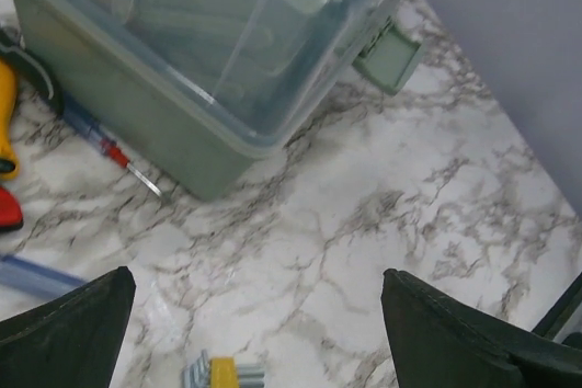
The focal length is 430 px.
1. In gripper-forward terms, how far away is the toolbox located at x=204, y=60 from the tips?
149 millimeters
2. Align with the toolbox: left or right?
Left
